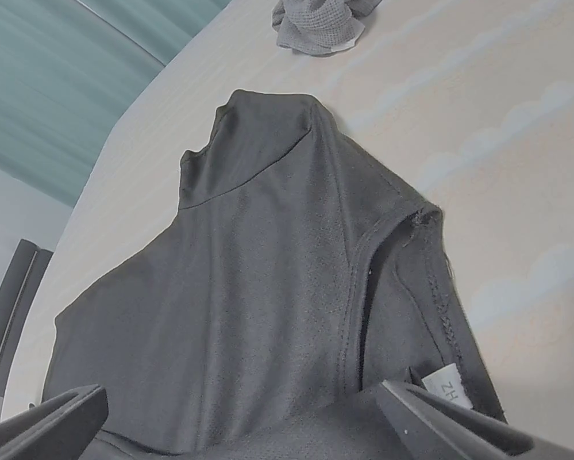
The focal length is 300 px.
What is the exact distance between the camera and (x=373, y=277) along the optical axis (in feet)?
0.480

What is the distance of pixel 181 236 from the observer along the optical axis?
0.932ft

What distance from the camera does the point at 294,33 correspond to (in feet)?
0.956

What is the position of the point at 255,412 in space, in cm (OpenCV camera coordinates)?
(-1.4, 10.1, 14.8)

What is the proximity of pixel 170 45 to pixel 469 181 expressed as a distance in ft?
5.552

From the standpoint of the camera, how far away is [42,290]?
0.724 metres

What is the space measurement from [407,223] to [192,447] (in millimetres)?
186

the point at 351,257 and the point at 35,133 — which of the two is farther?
the point at 35,133

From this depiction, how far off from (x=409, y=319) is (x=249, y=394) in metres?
0.096

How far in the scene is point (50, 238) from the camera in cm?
195.5

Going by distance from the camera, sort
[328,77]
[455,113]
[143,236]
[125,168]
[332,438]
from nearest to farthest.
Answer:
[332,438]
[455,113]
[328,77]
[143,236]
[125,168]

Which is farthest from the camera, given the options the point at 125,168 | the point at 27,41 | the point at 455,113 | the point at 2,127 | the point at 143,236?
the point at 2,127

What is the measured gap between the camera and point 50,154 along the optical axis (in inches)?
70.82

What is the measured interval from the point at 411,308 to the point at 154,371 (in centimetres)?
20.3

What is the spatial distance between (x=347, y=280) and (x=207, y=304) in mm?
111

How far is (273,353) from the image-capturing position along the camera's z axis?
16.1 centimetres

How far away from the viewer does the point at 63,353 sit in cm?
36.8

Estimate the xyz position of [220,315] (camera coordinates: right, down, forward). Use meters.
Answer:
(-0.044, 0.059, 0.196)

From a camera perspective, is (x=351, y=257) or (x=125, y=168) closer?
(x=351, y=257)

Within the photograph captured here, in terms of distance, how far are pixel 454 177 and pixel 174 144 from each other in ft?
1.383

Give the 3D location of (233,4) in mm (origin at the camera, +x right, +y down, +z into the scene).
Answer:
(-158, -790, 890)

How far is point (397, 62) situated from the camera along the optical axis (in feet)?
0.716

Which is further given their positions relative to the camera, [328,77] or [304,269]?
[328,77]
